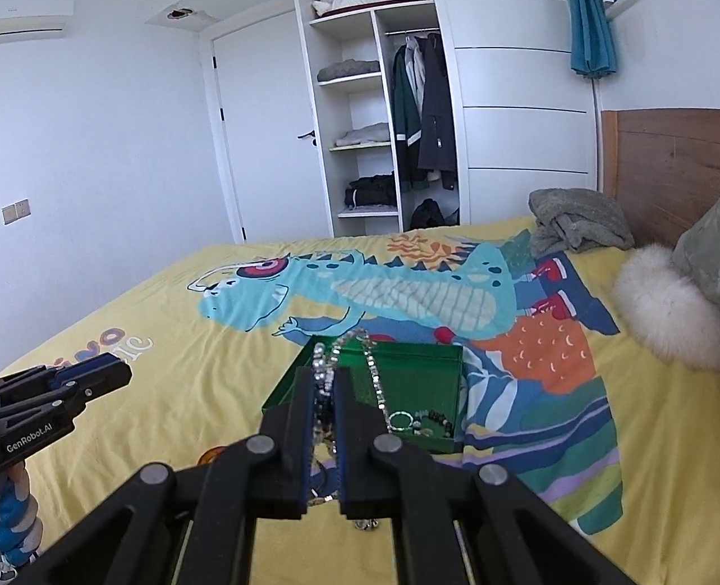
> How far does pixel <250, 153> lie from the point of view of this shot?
2.44 m
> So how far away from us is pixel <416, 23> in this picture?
1.48 m
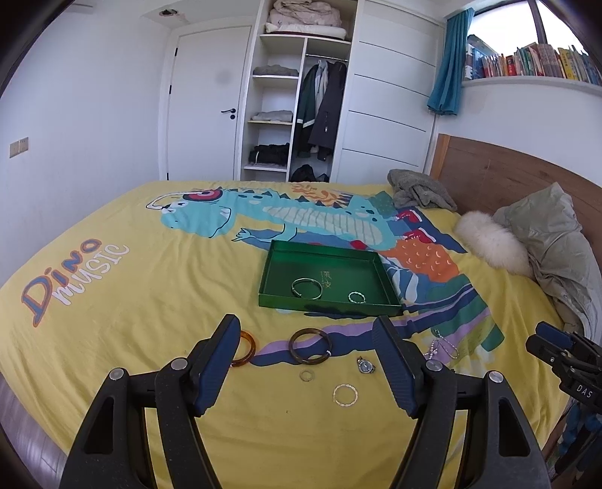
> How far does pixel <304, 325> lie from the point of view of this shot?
0.43 m
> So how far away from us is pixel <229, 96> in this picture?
1.78 m
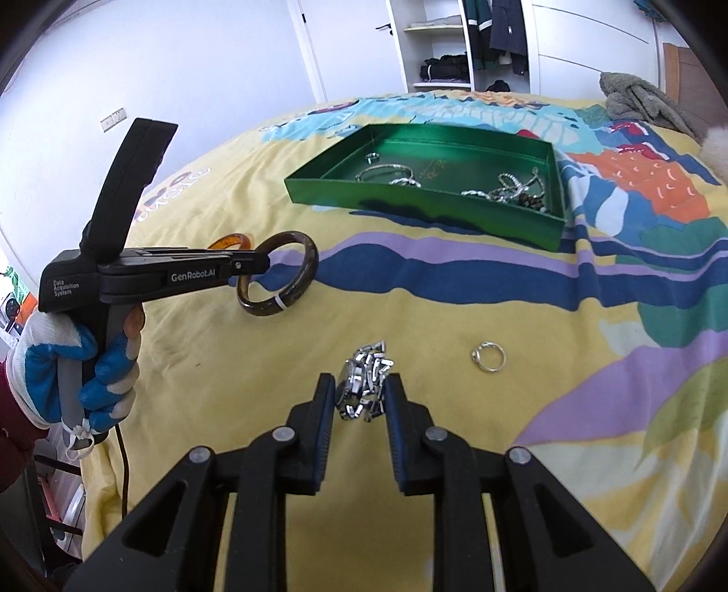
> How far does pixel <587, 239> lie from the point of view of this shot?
0.17 m
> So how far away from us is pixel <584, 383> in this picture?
0.12 m
